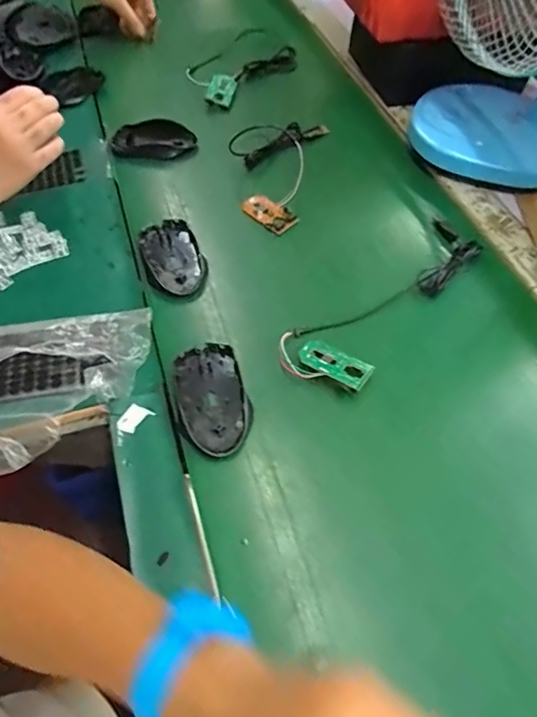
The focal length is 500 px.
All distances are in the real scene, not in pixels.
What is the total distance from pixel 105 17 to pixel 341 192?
0.597m

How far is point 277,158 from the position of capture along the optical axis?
68.7 cm

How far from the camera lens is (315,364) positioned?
1.536 ft

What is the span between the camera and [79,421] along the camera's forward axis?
451mm

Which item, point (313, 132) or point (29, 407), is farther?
point (313, 132)

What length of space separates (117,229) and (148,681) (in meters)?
0.474

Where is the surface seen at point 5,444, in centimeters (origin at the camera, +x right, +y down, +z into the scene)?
(-22.9, 7.5, 43.3)

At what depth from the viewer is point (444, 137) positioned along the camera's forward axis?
0.668 metres

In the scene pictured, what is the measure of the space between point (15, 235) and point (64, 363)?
205mm

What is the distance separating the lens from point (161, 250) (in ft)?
1.850

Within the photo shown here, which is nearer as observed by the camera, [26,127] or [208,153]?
[26,127]

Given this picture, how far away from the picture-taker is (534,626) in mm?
581

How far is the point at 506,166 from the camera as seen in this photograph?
0.633m

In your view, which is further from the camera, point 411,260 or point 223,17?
point 223,17

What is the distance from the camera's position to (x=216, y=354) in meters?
0.484

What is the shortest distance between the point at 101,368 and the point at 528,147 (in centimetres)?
58.6

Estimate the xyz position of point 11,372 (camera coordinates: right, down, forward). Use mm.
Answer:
(-239, 13, 461)

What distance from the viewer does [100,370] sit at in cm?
46.0

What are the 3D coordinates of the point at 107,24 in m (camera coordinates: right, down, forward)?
(-0.293, -0.607, 0.903)

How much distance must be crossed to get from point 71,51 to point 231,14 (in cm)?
35.8

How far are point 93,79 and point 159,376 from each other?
1.889 ft

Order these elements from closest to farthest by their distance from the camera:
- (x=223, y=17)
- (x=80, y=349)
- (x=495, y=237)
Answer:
(x=80, y=349) → (x=495, y=237) → (x=223, y=17)

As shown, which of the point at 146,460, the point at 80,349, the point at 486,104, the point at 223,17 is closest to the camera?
the point at 146,460
